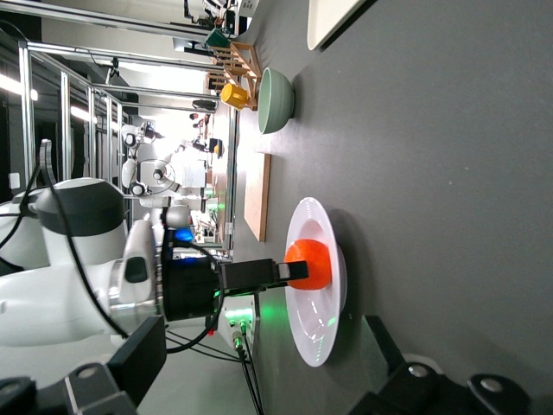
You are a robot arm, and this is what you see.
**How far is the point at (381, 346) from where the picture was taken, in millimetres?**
around 120 millimetres

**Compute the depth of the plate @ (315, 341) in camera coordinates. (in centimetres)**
around 42.9 centimetres

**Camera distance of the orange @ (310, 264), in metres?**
around 0.410 metres

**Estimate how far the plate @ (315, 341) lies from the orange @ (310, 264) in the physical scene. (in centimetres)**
around 10.6 centimetres

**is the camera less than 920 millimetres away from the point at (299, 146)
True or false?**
true

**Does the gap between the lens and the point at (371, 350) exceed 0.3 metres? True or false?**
false

